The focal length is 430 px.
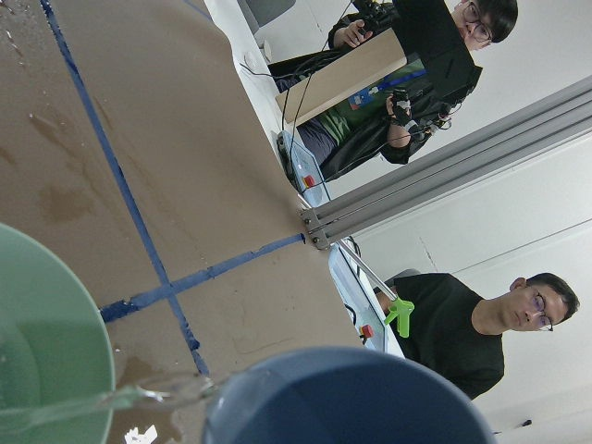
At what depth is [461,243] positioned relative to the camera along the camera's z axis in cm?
241.9

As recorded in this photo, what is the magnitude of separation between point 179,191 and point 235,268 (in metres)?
0.092

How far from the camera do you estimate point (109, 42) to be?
391mm

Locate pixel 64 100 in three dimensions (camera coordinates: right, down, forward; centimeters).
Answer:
(-16.5, -8.5, 30.3)

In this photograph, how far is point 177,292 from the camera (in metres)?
0.325

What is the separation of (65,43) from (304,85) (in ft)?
3.309

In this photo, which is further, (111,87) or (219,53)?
(219,53)

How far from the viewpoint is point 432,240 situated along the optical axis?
8.067 feet

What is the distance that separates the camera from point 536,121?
0.565 meters

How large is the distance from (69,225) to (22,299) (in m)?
0.079

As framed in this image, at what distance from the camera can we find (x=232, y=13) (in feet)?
4.249

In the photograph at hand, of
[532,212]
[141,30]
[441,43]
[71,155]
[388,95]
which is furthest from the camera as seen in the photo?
[532,212]

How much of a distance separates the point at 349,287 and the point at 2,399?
2.912 ft

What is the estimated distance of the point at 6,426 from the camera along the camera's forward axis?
174mm

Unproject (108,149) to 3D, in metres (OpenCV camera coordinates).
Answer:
(-0.143, -0.054, 0.324)

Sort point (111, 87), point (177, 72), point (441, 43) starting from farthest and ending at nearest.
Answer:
1. point (441, 43)
2. point (177, 72)
3. point (111, 87)

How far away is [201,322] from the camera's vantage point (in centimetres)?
33.5

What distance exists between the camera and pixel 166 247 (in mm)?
336

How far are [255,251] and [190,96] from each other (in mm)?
196

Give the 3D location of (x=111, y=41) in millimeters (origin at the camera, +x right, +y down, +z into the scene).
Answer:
(-172, -166, 395)

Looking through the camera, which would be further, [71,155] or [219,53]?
[219,53]

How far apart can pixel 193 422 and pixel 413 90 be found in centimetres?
149.9
